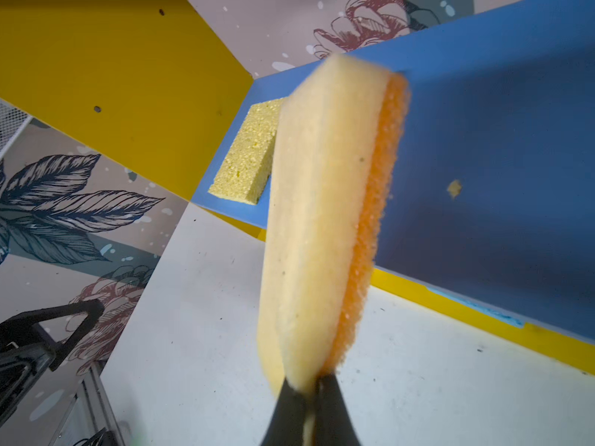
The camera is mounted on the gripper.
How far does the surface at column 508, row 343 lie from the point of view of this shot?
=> around 211 mm
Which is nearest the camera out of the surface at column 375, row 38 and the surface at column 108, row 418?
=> the surface at column 375, row 38
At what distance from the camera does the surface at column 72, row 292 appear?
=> around 602 mm
